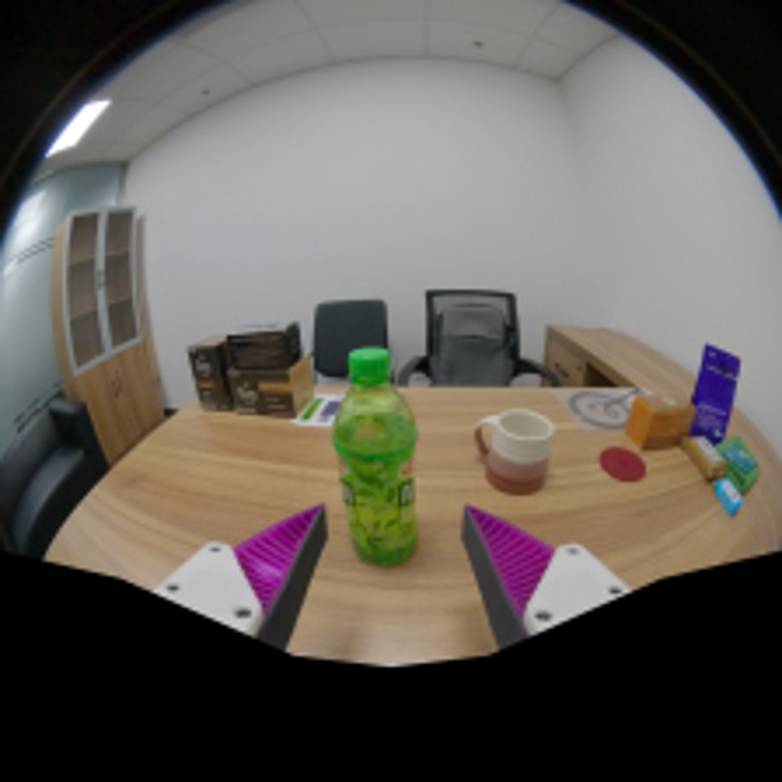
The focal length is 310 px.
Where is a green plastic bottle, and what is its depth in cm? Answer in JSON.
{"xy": [375, 462], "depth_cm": 21.1}
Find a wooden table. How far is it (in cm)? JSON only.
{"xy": [211, 490], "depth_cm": 35.5}
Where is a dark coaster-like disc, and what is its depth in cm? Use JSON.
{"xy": [623, 466], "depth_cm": 34.5}
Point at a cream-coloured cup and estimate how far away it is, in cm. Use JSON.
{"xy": [518, 445], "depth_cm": 31.5}
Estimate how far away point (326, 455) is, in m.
0.439
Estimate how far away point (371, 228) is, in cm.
147.5
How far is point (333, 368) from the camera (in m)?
1.504
